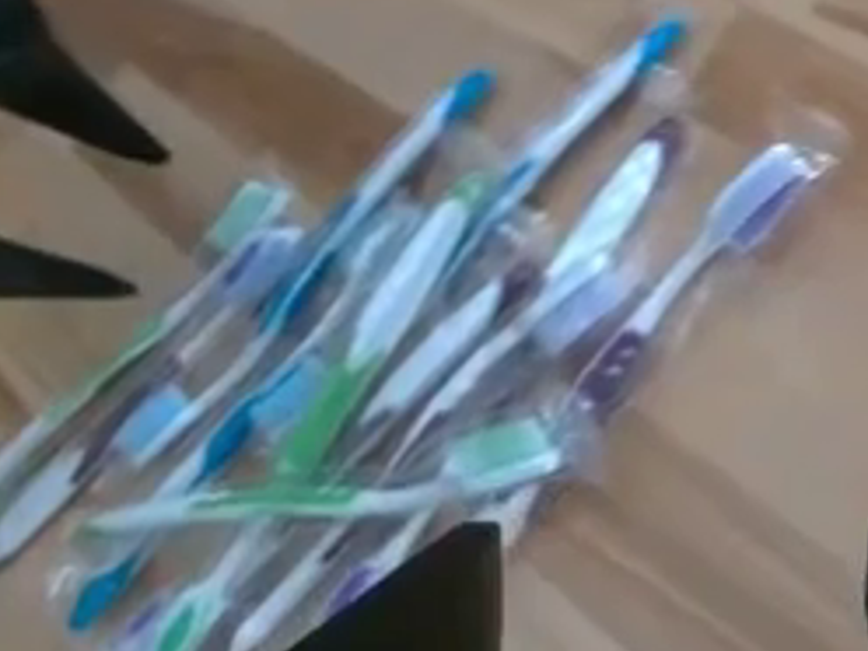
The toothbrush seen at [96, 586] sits 39.3 centimeters from the camera.
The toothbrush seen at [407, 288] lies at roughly 35.6 centimeters from the camera.
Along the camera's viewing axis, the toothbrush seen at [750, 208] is 31.1 centimeters out.
